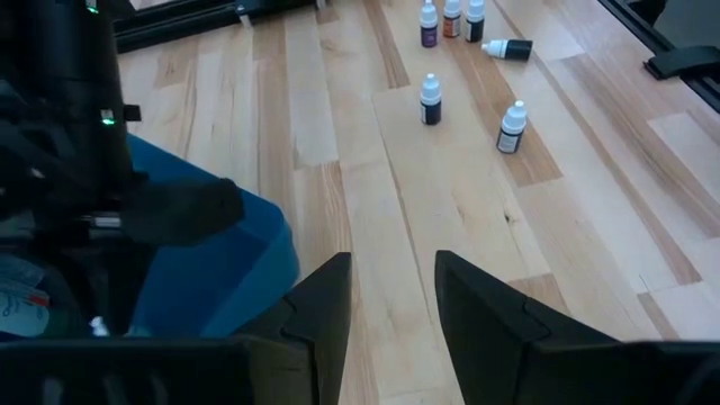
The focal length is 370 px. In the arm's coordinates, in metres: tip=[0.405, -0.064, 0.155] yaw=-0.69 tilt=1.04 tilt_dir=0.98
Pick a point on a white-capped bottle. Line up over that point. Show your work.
White-capped bottle: at (513, 124)
Where the gripper would land: (420, 388)
Gap right in the image ≈ 0.094 m
Gap up in the image ≈ 0.177 m
Image right, in the arm's axes = (cos(yaw), sin(yaw)) = (cos(-0.69), sin(-0.69)) = (0.771, -0.637)
Image up, in the arm's axes = (-sin(yaw), cos(yaw)) = (0.637, 0.771)
Move = gap right · image right + gap up · image up = 0.094 · (0.771, -0.637) + 0.177 · (0.637, 0.771) = (0.185, 0.077) m
Goal = tip + move = (0.405, -0.064) + (0.185, 0.077) = (0.590, 0.013) m
Distance to move = √(0.185² + 0.077²) = 0.200 m
Lined up before moving (within 0.02 m)? 0.200 ≥ 0.02, so no
